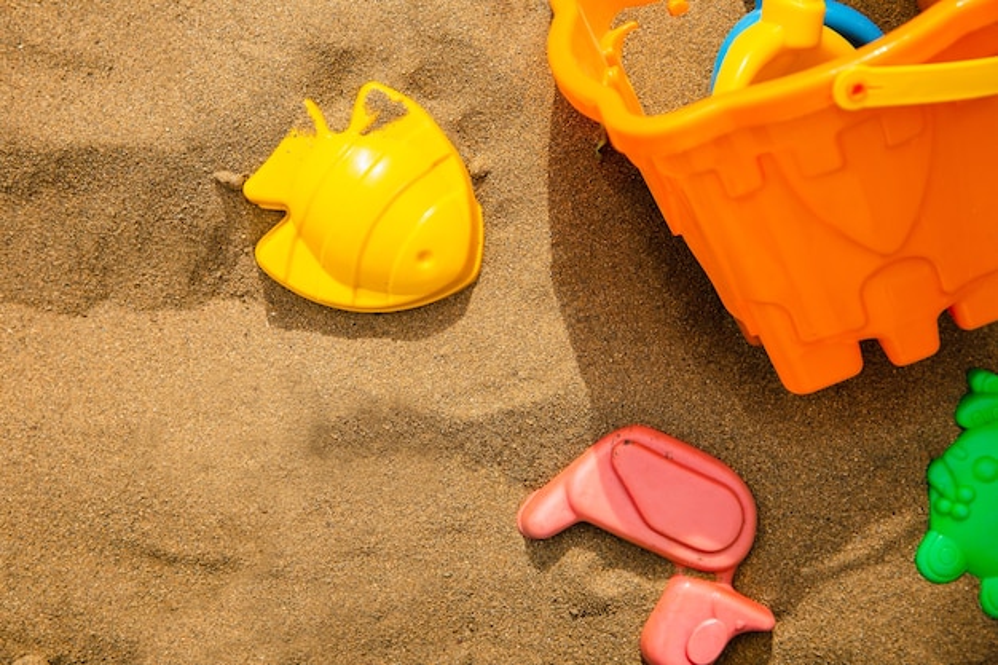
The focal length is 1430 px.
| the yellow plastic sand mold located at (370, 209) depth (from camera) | 60.3 cm |
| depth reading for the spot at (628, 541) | 61.1 cm |
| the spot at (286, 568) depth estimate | 61.2 cm |
